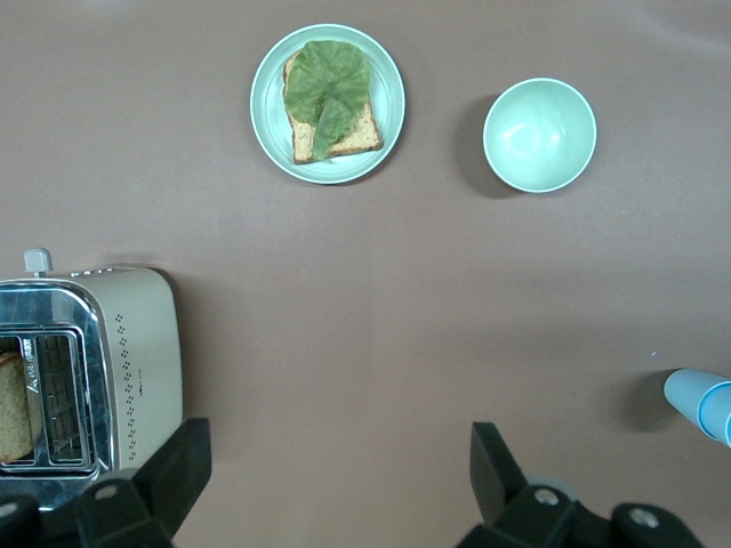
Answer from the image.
Q1. Compute the depth of pixel (210, 188) in camera coordinates. No need to be exact. Don't use digits.
A1. six hundred five millimetres

Q2. Compute the depth of pixel (43, 50) in camera coordinates. No need to be exact. Don't use digits.
A2. five hundred ninety-one millimetres

Q3. Compute the depth of pixel (672, 276) in camera coordinates. No need to be exact. Don't use digits.
A3. five hundred ninety-three millimetres

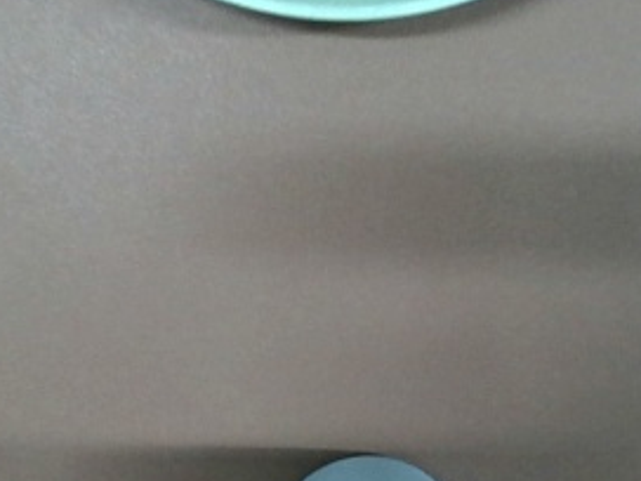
Q4. Compute the depth of pixel (602, 100) in camera coordinates. No need to be exact. Don't use digits.
A4. two hundred sixty-two millimetres

Q5. Compute the depth of pixel (305, 402) in camera coordinates. No need to be exact. Don't use digits.
A5. two hundred seventy millimetres

Q6. Compute the depth of pixel (390, 465) in camera coordinates. No need to be exact. Don't use digits.
A6. two hundred sixty-four millimetres

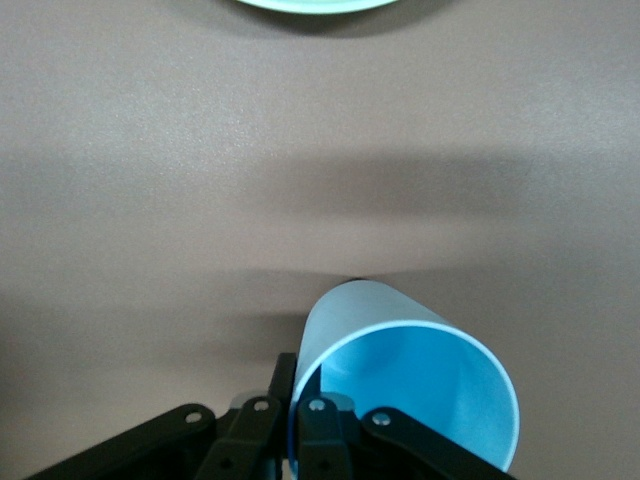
Q7. Compute the depth of pixel (56, 203) in camera coordinates. No need to be exact. Don't use digits.
A7. one hundred ninety-four millimetres

Q8. Compute the depth of pixel (296, 99) in camera coordinates. No need to be exact. Don't use digits.
A8. one hundred eighty-two millimetres

Q9. Compute the depth of pixel (325, 154) in camera coordinates. No need to be exact. Don't use digits.
A9. one hundred eighty-eight millimetres

